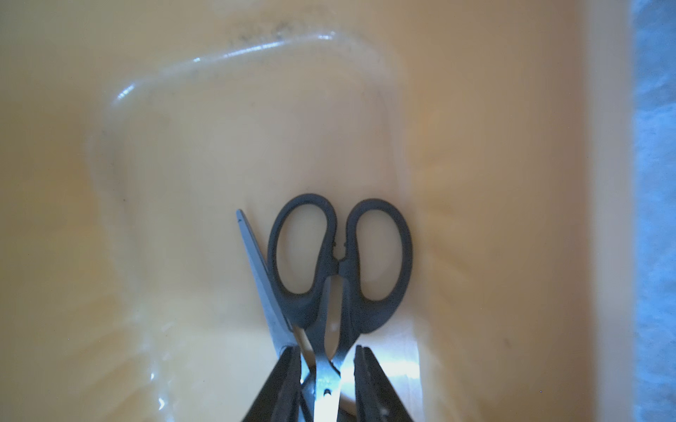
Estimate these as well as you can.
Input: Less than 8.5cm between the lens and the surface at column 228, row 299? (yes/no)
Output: no
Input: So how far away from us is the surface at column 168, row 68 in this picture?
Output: 9.7cm
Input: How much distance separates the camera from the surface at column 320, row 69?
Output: 9.1cm
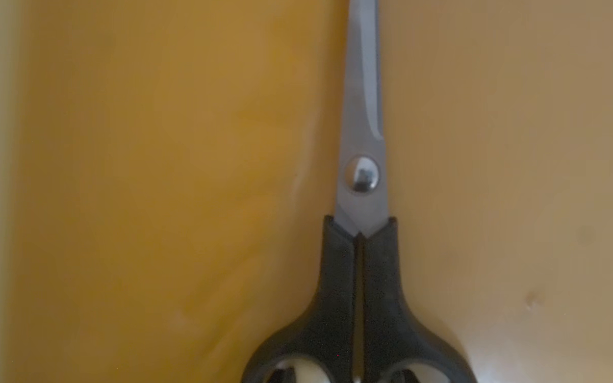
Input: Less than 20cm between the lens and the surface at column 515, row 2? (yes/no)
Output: yes
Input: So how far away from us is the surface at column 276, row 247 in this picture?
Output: 9.8cm
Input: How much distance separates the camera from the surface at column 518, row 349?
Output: 8.5cm
